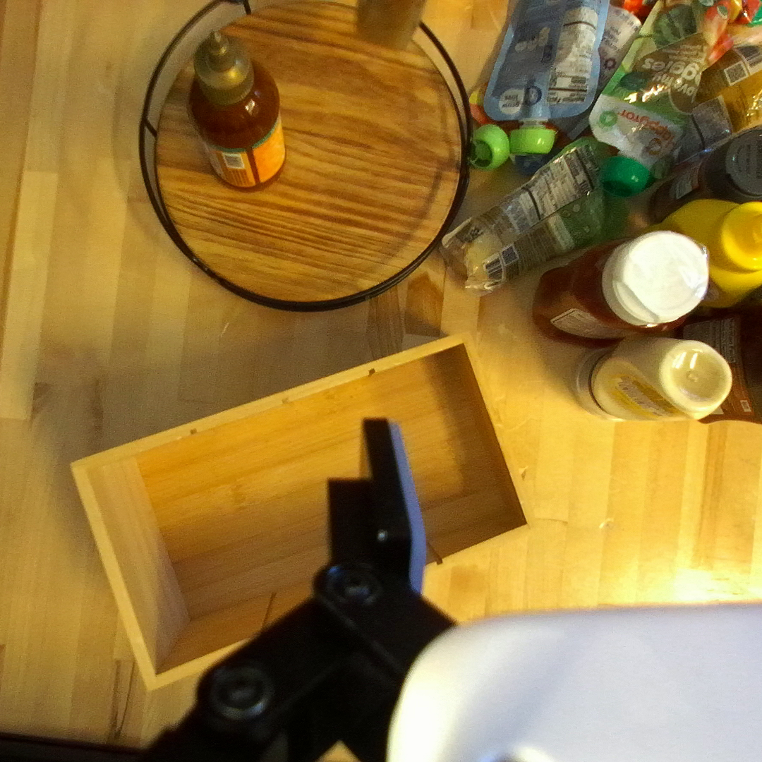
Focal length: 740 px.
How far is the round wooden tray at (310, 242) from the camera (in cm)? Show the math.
True size ≈ 24.2 cm
Edges: (140, 157), (464, 152)
Size in the image = sqrt((464 - 140)^2 + (157 - 152)^2) = 324 px
Distance = focal length * true size / size in the image = 740 * 24.2 / 324 = 55.3 cm
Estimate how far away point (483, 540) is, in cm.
49.9
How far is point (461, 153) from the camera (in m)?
0.549
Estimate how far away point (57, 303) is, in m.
0.579
